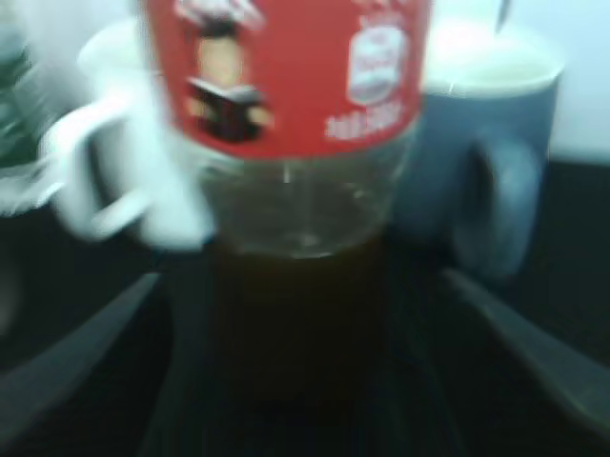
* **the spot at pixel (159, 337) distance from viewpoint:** 11.2 cm
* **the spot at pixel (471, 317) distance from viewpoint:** 9.6 cm
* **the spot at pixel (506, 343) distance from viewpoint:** 8.3 cm
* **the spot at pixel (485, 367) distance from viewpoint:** 9.0 cm
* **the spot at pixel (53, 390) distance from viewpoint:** 7.2 cm
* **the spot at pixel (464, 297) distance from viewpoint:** 10.1 cm
